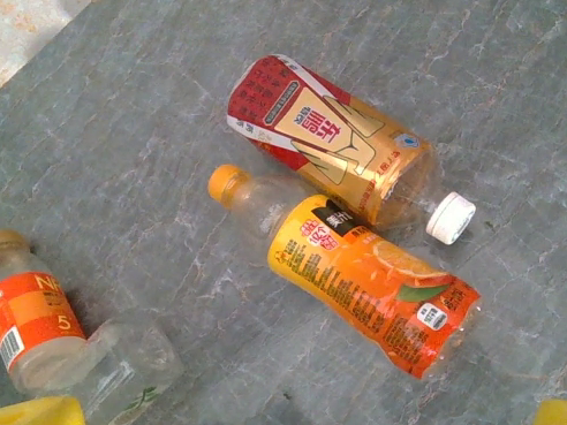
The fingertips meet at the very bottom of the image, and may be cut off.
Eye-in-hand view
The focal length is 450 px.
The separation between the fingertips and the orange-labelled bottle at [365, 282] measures 6.8 inches.
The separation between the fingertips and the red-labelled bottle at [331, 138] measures 8.7 inches.
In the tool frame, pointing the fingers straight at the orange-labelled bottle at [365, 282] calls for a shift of 1.3 inches to the right and 2.3 inches down.
